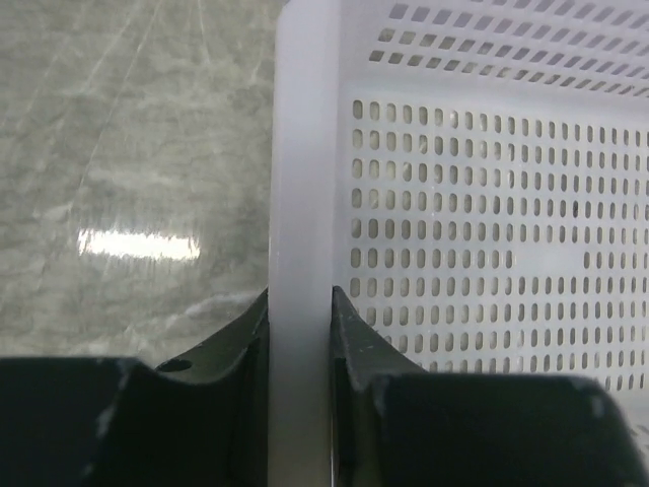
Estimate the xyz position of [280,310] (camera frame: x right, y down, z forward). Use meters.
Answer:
(-0.011, 0.017, 0.102)

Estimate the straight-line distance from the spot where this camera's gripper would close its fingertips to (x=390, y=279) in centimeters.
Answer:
7.6

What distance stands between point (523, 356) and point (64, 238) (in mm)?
252

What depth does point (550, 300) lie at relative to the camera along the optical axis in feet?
0.77

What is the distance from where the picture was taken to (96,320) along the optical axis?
0.19m

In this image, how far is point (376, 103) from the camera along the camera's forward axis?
8.17 inches

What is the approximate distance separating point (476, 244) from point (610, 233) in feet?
0.32

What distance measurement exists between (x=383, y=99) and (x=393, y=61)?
0.02 metres

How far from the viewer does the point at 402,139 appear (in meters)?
0.21

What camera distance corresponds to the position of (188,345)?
0.650ft

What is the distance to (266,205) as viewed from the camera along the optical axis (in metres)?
0.21

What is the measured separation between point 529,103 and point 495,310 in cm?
12.1

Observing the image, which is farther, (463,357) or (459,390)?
(463,357)

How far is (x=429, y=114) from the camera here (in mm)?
215

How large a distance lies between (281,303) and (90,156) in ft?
0.47

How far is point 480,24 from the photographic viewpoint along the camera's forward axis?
6.72 inches

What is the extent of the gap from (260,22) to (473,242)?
164mm

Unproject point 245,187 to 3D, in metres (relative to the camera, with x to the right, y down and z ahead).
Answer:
(-0.040, -0.030, 0.204)

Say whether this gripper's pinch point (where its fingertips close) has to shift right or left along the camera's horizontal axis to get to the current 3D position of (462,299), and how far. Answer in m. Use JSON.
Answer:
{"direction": "right", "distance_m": 0.084}

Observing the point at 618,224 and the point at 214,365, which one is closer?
the point at 214,365

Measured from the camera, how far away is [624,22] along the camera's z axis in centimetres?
17.2

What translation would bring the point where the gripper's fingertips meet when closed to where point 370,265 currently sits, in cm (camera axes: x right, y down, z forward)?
(3.1, -0.8, 6.0)

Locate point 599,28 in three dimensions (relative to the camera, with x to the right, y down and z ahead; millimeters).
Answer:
(124, -97, 176)

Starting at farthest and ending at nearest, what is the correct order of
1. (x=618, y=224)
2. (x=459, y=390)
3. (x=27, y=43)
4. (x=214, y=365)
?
1. (x=618, y=224)
2. (x=27, y=43)
3. (x=214, y=365)
4. (x=459, y=390)

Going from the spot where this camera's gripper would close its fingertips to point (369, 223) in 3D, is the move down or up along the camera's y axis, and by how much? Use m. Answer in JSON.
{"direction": "up", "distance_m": 0.029}

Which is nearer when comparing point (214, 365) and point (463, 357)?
point (214, 365)

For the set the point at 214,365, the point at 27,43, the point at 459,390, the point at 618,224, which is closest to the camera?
the point at 459,390
